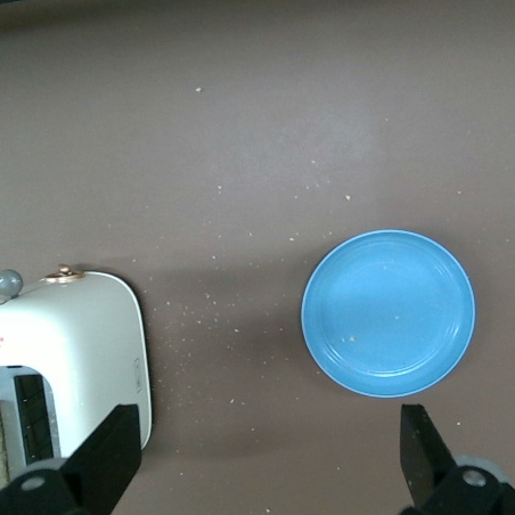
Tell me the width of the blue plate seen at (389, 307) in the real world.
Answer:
Approx. 0.199 meters.
